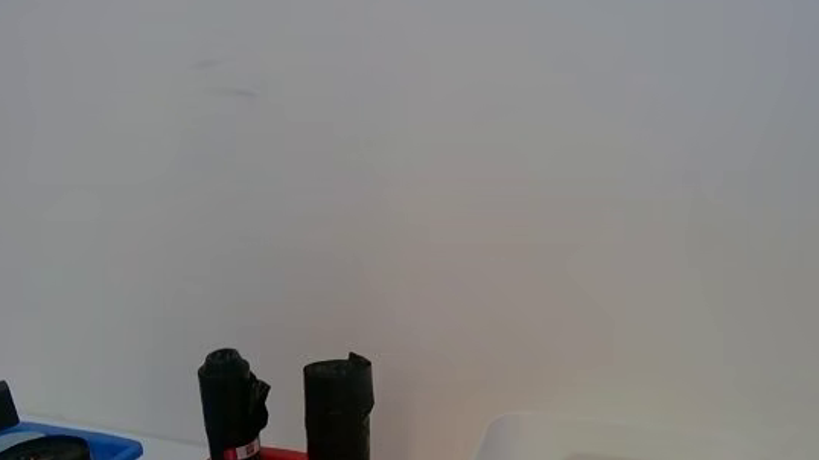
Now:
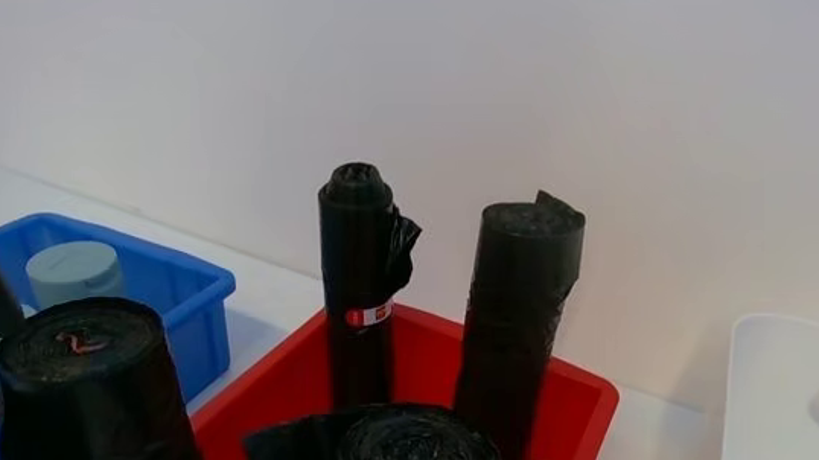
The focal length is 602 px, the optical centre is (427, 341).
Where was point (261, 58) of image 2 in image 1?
[161, 287]
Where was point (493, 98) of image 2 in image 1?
[325, 297]
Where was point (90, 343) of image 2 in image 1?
[42, 458]
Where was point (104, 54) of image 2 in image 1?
[38, 295]
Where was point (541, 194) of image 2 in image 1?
[351, 354]
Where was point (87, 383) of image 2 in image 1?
out of view
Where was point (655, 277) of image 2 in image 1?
[457, 405]
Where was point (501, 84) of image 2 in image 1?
[328, 288]
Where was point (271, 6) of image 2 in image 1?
[167, 253]
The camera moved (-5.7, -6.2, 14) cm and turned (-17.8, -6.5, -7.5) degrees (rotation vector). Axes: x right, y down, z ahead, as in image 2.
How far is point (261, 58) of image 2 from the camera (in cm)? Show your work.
Match in image 1: (161, 287)
Lens distortion: small
Corrected for the turn = (161, 287) rotated by (17.8, 6.5, 7.5) degrees = (242, 61)
Parallax in x = 242 − 261 = -19 px
Pixels from centre = 242 − 427 = -185 px
Depth = (focal length × move right − pixels from centre × move ahead) / parallax = (602 × (-5.7) − (-185) × 14) / (-19) = (-3431.4 − (-2590)) / (-19) = -841.4 / (-19) = 44.3 cm
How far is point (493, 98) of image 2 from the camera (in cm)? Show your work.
Match in image 1: (325, 297)
Lens distortion: small
Corrected for the turn = (325, 297) rotated by (17.8, 6.5, 7.5) degrees = (409, 91)
Parallax in x = 409 − 493 = -84 px
Pixels from centre = 409 − 427 = -18 px
Depth = (focal length × move right − pixels from centre × move ahead) / parallax = (602 × (-5.7) − (-18) × 14) / (-84) = (-3431.4 − (-252)) / (-84) = -3179.4 / (-84) = 37.9 cm
